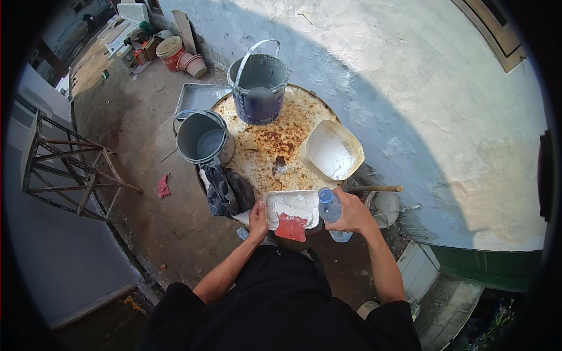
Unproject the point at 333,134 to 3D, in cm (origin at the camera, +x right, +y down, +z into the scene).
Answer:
(18.5, -14.1, 57.9)

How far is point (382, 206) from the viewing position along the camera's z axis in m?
1.367

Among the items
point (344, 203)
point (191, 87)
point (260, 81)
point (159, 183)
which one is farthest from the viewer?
point (159, 183)

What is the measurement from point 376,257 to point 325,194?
0.200 meters

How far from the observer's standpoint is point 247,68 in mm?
544

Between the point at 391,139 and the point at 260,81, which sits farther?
the point at 391,139

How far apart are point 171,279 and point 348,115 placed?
6.725 feet

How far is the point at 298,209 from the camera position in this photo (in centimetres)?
56.1

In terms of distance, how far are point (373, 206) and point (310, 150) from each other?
124.0cm

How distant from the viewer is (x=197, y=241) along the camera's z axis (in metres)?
1.391

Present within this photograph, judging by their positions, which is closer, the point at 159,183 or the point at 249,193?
the point at 249,193

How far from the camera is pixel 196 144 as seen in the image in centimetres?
59.4

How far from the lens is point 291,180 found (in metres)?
0.611

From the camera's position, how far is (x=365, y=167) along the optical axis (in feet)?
4.329

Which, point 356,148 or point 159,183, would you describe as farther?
point 159,183

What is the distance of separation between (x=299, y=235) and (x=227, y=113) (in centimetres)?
50.4

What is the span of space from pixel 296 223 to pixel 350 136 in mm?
320

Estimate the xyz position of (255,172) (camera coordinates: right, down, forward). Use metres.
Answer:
(-0.081, -0.012, 0.605)

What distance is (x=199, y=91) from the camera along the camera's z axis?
1.058m

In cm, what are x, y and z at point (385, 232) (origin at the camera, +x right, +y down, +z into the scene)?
(108.6, 57.0, 152.9)

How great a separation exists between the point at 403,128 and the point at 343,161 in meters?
0.476

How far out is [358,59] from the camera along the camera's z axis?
63.1cm

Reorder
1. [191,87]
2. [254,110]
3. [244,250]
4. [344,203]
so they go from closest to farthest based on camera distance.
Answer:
[344,203], [244,250], [254,110], [191,87]
